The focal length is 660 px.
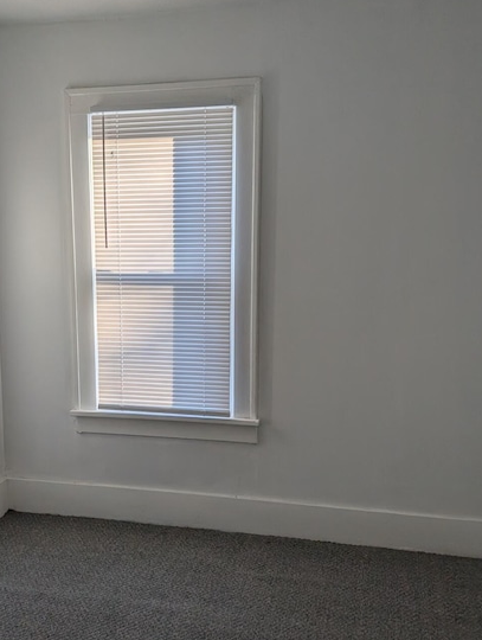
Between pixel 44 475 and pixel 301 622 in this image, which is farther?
pixel 44 475

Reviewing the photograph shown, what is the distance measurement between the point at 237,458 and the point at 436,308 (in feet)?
4.00

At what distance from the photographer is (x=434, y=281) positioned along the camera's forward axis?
3.10m

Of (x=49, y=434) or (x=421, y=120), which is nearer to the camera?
(x=421, y=120)

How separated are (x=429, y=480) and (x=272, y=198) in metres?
1.54

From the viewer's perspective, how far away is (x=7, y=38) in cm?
332

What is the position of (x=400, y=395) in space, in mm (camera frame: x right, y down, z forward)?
(756, 358, 3188)

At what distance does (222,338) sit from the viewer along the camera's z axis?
3.31 metres

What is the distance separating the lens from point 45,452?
358 centimetres

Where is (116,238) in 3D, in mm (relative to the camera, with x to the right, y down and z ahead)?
(-629, -409, 3335)

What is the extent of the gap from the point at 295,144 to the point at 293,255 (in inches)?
20.3

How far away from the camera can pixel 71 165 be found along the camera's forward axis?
3328mm

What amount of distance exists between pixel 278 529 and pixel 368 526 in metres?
0.45

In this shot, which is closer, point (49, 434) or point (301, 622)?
point (301, 622)

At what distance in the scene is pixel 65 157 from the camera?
131 inches

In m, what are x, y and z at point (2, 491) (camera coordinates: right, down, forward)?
(-1.31, 0.95, 3.58)

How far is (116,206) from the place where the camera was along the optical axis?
3.31 meters

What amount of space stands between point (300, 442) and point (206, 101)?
5.61ft

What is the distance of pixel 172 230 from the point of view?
3273mm

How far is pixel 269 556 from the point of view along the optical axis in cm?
316

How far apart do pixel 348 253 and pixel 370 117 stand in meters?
0.61
